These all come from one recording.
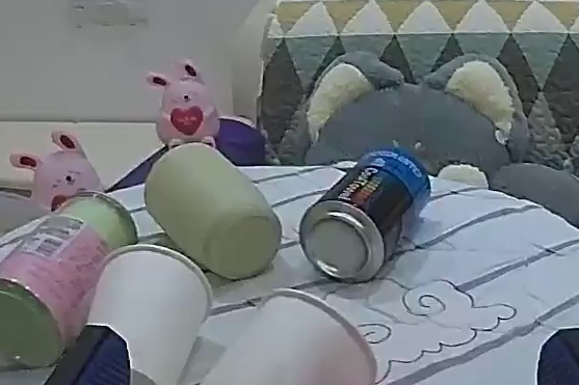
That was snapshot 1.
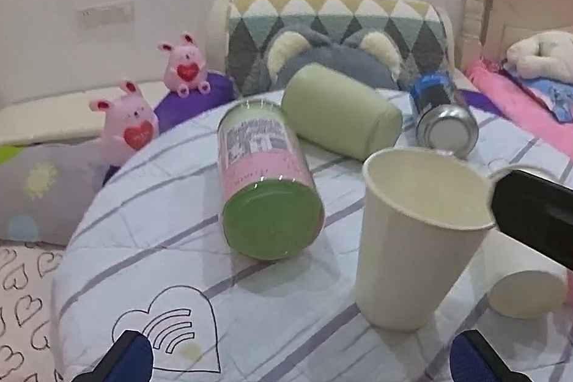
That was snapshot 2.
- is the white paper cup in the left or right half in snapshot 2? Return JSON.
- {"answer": "right"}
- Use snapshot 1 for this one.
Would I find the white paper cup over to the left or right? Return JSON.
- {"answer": "left"}
